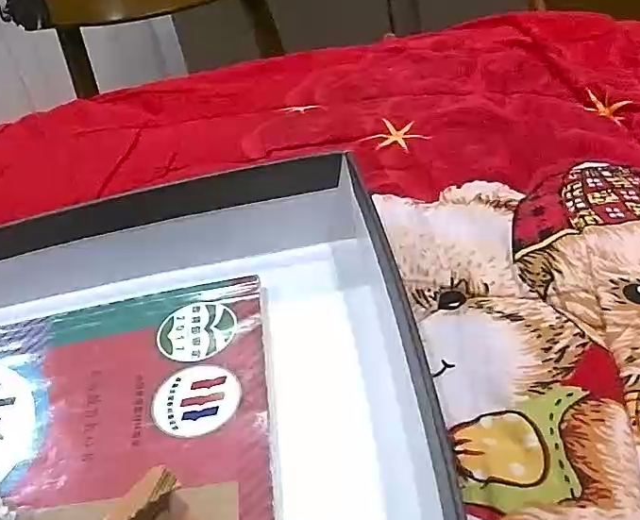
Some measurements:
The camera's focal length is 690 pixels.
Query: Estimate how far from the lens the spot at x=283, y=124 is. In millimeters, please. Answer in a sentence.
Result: From the lens, the spot at x=283, y=124 is about 394 mm away.
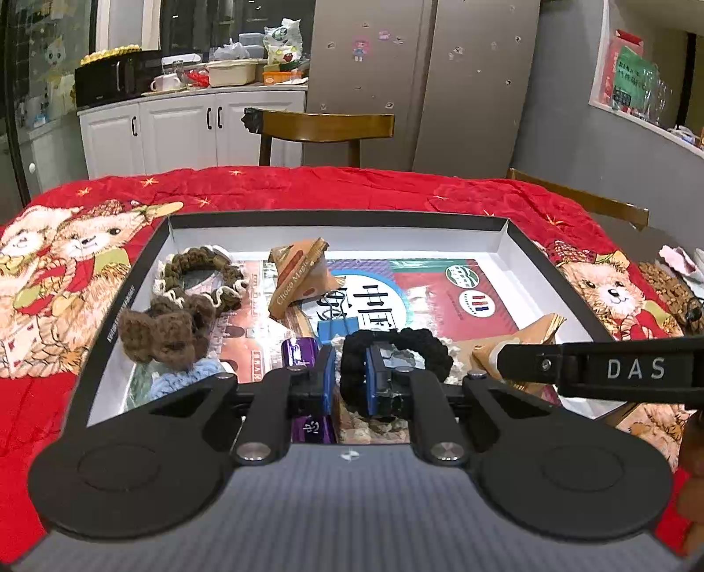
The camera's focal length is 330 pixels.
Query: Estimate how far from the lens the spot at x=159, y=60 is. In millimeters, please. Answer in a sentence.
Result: From the lens, the spot at x=159, y=60 is about 1398 mm away.
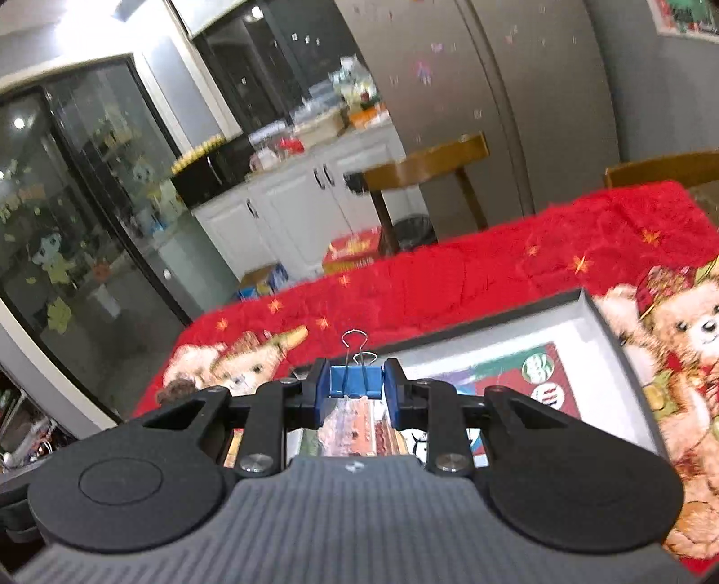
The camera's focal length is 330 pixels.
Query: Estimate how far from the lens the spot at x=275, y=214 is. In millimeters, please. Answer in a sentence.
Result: From the lens, the spot at x=275, y=214 is about 1877 mm away.
